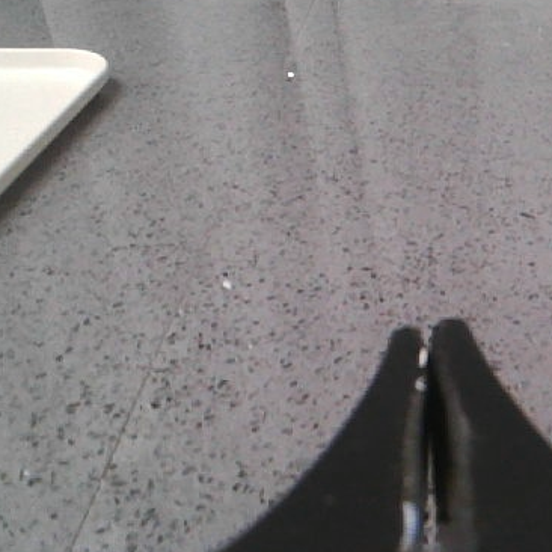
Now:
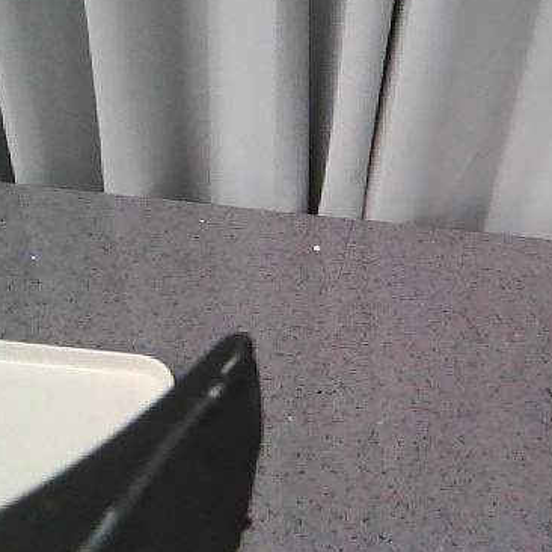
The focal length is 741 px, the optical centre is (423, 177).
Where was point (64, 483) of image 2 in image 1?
on the gripper
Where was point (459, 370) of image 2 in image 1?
[452, 62]
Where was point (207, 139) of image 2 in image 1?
out of view
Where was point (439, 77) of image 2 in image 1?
out of view
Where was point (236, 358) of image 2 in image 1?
on the gripper
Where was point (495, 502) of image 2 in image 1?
[509, 136]
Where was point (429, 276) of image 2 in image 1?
[410, 13]
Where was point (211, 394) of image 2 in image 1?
on the gripper
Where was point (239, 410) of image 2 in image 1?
on the gripper
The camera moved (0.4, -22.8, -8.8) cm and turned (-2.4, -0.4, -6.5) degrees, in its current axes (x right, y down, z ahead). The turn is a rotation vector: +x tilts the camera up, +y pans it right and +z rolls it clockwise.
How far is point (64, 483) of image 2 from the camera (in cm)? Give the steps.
Same point in image 1: it moves with the camera, so can't triangulate
Estimated depth ≈ 7.4 cm
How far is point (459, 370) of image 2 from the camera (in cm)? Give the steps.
Same point in image 1: (452, 62)
Lens distortion: small
Corrected for the turn = (452, 62) rotated by (2.4, 0.4, 6.5) degrees = (472, 34)
Shift in y = 34 - 370 = -336 px
Pixels from centre = 34 - 177 = -143 px
Depth = (focal length · move down - pixels from centre · move ahead) / shift = (741 · (-22.8) - (-143) · (-8.8)) / (-336) = (-16894.8 - 1258.4) / (-336) = -18153.2 / (-336) = 54.0 cm
